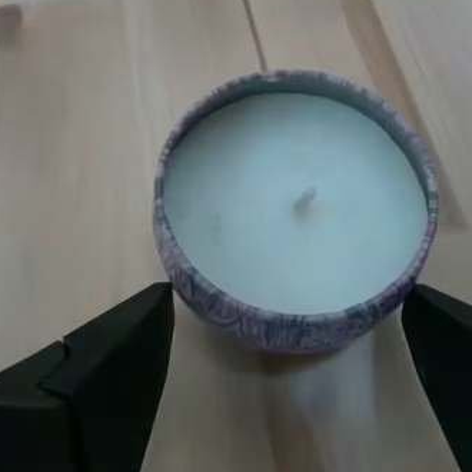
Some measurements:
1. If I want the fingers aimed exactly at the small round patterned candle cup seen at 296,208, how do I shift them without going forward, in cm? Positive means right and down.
+0.0, -2.4
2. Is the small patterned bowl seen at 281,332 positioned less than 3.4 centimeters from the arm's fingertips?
Yep
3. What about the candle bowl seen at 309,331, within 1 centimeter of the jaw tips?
Nope
